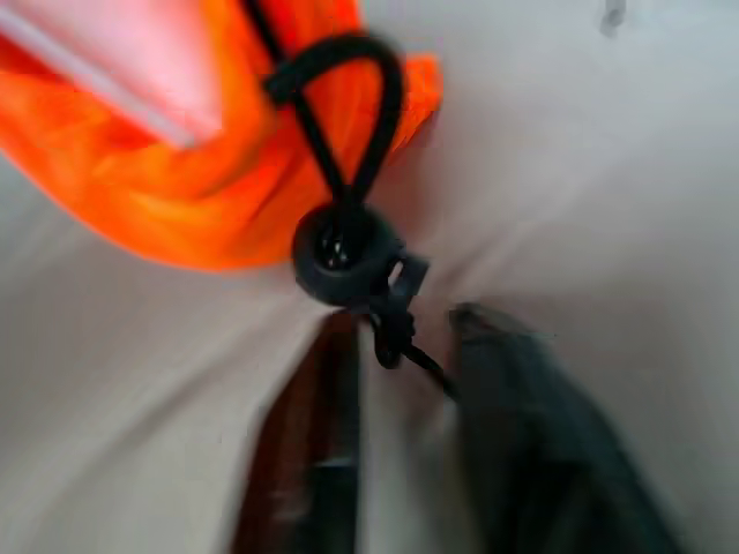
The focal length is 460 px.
Question: Could you figure out which of the spot at x=341, y=225 and the spot at x=150, y=382 is farther away? Reply in plain English.
Answer: Of the two, the spot at x=341, y=225 and the spot at x=150, y=382, the farther is the spot at x=150, y=382.

Question: Depth reading at the spot at x=327, y=297 in cm? Reply in plain English.
Answer: The z-distance from the camera to the spot at x=327, y=297 is 9.0 centimeters.

Question: For this image, determine the depth of the spot at x=602, y=332. (in cm) Reply in plain English.
Answer: Seen from the camera, the spot at x=602, y=332 lies at a depth of 9.5 centimeters.

Question: What's the camera depth reading for the spot at x=427, y=491 in cm? Reply in plain English.
Answer: From the look of it, the spot at x=427, y=491 is 8.3 centimeters from the camera.

Question: Estimate depth: the spot at x=468, y=299. (in cm) Reply in plain English.
Answer: Looking through the camera, the spot at x=468, y=299 is about 11.0 centimeters away.

